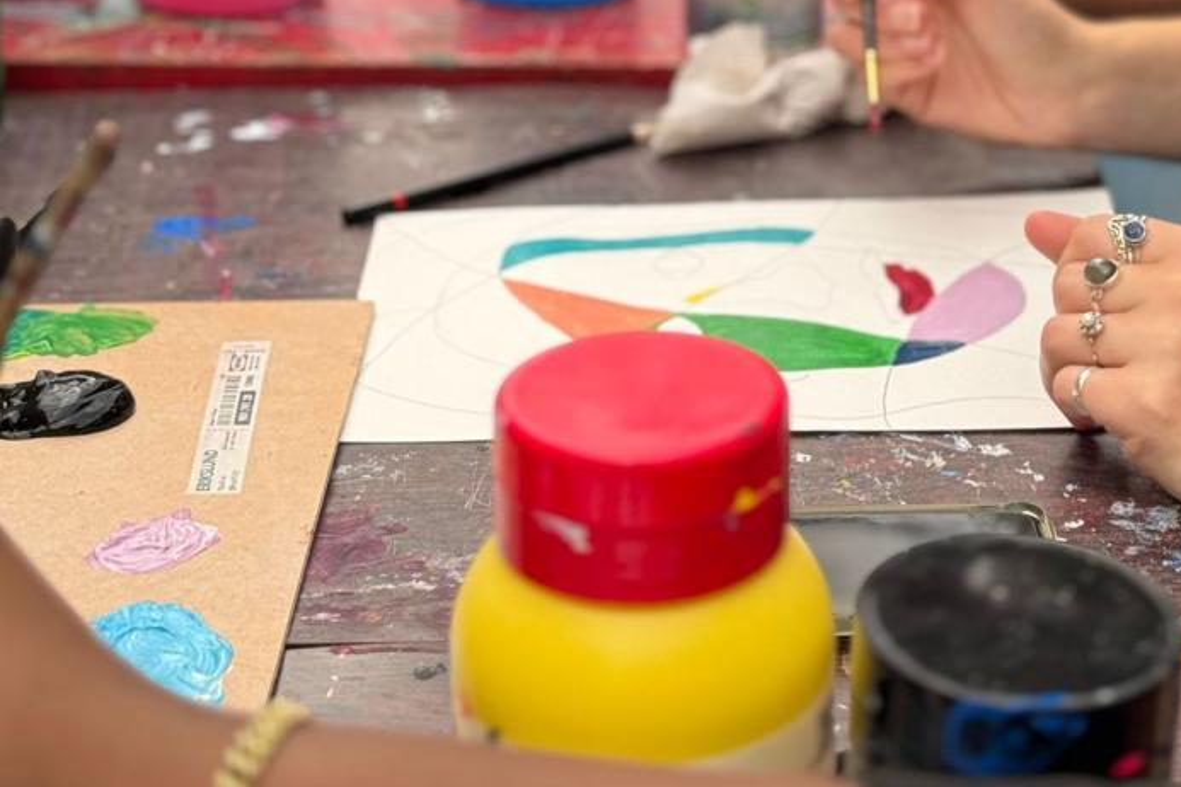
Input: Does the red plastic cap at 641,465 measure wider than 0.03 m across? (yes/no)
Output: Yes.
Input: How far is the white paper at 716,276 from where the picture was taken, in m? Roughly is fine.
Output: Looks like 1.17 m.
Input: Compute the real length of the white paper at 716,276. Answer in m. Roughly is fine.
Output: I make the white paper at 716,276 about 0.26 m.
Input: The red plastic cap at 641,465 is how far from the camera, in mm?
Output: The depth is 764 mm.
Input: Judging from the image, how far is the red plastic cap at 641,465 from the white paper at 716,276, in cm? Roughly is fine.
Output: It's about 41 cm.
